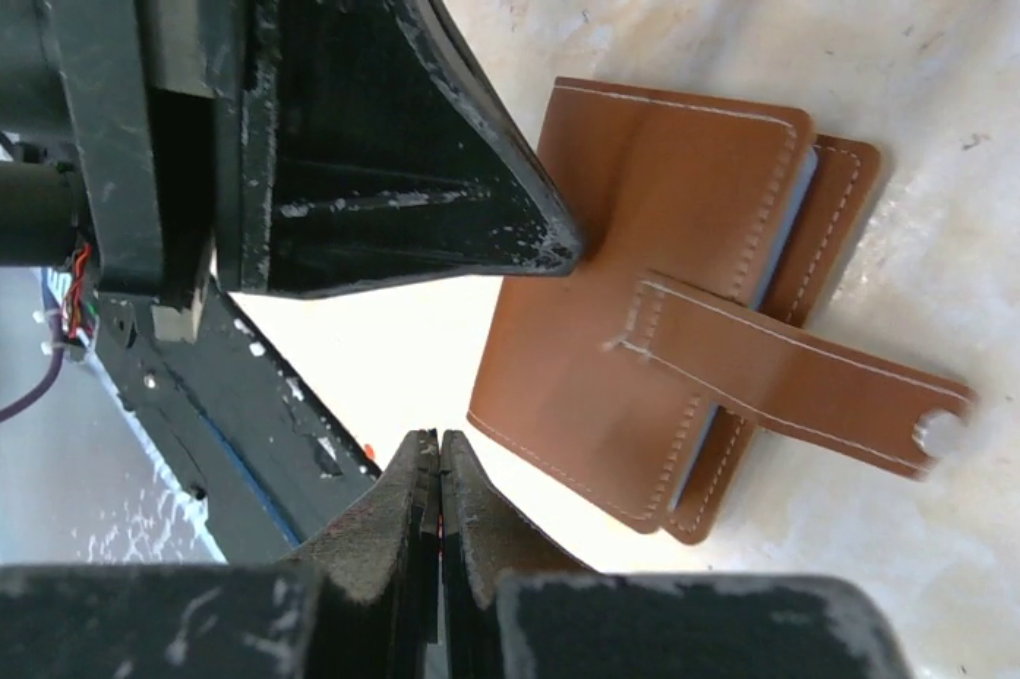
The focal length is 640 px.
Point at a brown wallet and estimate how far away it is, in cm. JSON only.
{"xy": [650, 357], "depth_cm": 15.5}
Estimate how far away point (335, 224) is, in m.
0.140
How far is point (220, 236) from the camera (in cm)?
12.3
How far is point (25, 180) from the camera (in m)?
0.361
